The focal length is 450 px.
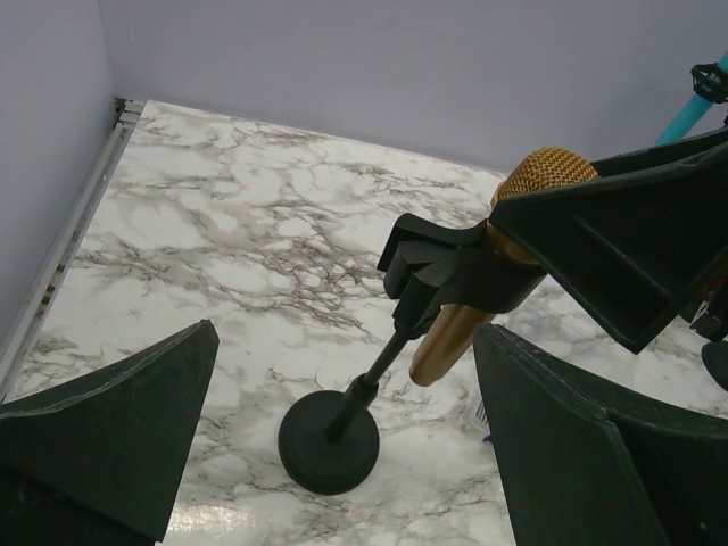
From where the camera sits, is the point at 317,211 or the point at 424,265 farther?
the point at 317,211

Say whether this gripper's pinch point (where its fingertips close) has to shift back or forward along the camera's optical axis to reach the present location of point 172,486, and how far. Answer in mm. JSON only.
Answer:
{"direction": "back", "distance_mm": 35}

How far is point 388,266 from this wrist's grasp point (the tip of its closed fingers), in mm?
109

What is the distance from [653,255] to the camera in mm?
155

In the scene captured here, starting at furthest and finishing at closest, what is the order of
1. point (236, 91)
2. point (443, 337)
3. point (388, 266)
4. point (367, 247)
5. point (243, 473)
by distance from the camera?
point (236, 91) → point (367, 247) → point (243, 473) → point (443, 337) → point (388, 266)

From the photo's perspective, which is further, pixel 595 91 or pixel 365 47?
pixel 595 91

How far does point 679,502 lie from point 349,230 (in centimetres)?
65.1

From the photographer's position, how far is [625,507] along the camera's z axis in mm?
65

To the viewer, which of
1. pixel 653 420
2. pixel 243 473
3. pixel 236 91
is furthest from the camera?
pixel 236 91

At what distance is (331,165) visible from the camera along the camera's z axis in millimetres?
784

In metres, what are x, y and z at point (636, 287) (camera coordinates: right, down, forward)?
(0.098, 0.003, 0.160)

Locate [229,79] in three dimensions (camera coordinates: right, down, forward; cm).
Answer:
(-23.3, -33.8, 74.9)

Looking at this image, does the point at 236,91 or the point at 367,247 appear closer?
the point at 367,247

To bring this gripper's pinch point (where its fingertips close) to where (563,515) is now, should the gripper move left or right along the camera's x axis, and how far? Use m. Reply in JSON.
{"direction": "right", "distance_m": 0.044}

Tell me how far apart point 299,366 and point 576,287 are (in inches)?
15.98

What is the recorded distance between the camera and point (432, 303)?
23.5 cm

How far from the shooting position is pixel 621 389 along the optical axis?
0.090 meters

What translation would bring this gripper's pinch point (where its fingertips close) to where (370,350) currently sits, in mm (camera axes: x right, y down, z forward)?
(10, 74, 422)

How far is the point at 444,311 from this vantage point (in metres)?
0.299

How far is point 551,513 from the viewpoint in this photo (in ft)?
0.295

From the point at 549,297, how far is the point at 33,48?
76.7 centimetres

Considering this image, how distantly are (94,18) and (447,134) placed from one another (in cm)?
60.3

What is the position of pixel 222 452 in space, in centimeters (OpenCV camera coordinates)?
(-14.7, 17.6, 44.9)

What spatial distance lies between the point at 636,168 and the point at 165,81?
0.760 metres

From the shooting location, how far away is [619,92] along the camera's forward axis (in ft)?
2.657

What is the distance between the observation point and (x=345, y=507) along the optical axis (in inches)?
17.67

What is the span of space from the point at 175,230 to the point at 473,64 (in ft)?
1.822
